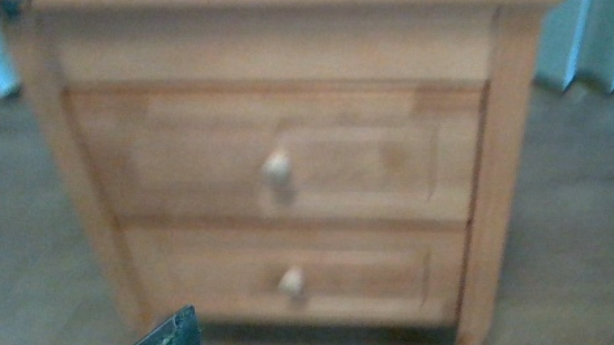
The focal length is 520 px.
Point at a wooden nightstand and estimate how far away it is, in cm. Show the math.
Location: (281, 105)
Edge pixels: (25, 89), (518, 149)
Apparent size = √((518 − 25)² + (149 − 89)²) = 497 px
Actual size ≈ 45.6 cm
Depth = focal length × actual size / apparent size = 520 × 45.6 / 497 = 47.7 cm
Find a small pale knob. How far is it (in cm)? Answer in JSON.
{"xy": [293, 284], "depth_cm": 59.0}
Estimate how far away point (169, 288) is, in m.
0.618
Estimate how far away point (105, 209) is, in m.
0.548
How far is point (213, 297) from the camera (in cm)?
62.4
